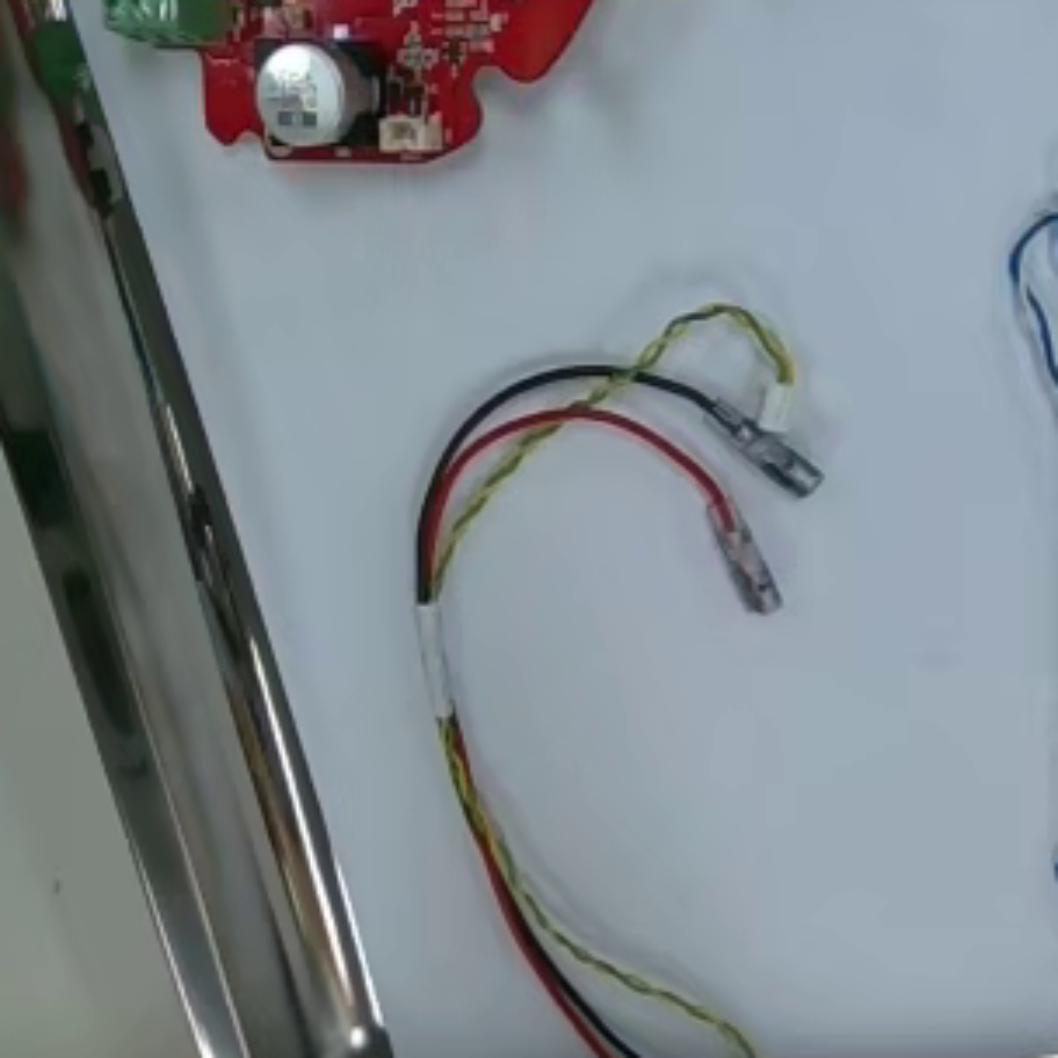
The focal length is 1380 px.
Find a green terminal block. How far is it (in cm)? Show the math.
Position in the image: (172, 15)
Opposite edges: (106, 13), (234, 13)
Size in the image = 234 - 106 = 128 px
True size ~ 2.1 cm
Distance = focal length * true size / size in the image = 1380 * 2.1 / 128 = 22.6 cm
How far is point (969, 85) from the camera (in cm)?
21.5
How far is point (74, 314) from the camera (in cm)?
24.4
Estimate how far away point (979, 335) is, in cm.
22.6
